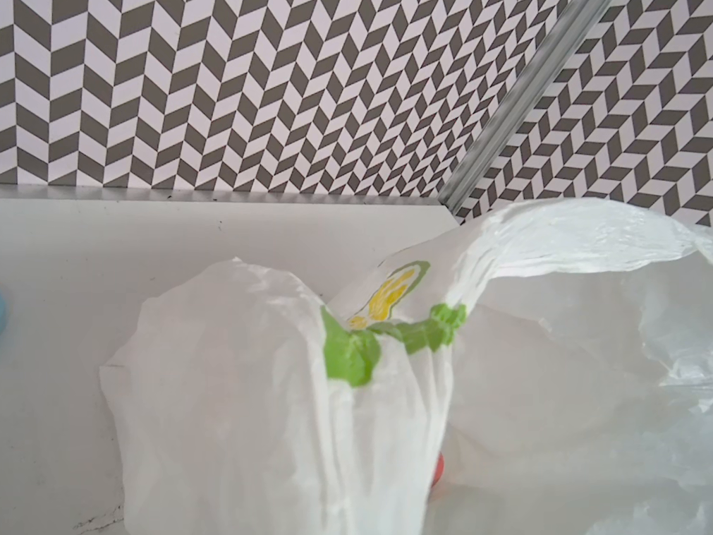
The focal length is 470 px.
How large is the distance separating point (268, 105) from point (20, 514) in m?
0.414

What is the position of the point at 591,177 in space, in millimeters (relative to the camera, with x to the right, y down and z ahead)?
(321, -113, 699)

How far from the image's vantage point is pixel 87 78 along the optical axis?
1.297ft

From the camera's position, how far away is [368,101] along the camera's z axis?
593 mm

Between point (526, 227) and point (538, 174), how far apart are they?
657mm

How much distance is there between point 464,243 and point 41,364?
0.324 m

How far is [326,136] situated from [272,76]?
4.61 inches

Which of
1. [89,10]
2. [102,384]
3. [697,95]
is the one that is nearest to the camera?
[102,384]

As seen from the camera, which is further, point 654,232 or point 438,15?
point 438,15

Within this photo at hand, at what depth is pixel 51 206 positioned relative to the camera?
1.338 feet

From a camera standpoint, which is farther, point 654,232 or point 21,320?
point 21,320

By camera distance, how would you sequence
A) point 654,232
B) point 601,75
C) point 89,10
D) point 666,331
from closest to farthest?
point 654,232 → point 666,331 → point 89,10 → point 601,75

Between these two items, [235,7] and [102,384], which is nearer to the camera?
[102,384]

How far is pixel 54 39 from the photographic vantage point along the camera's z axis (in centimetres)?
36.2

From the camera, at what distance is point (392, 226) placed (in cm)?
68.7

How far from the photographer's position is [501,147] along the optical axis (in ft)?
2.564

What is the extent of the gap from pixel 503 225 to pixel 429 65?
51.7 cm

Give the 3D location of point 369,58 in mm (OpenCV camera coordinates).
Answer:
(13, -216, 549)

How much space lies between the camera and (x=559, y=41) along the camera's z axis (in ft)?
2.248

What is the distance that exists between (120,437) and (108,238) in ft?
0.608

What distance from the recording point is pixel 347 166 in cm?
65.9

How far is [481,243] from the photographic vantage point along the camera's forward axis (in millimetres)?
132

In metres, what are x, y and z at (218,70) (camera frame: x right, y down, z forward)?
(-0.133, -0.176, 0.456)
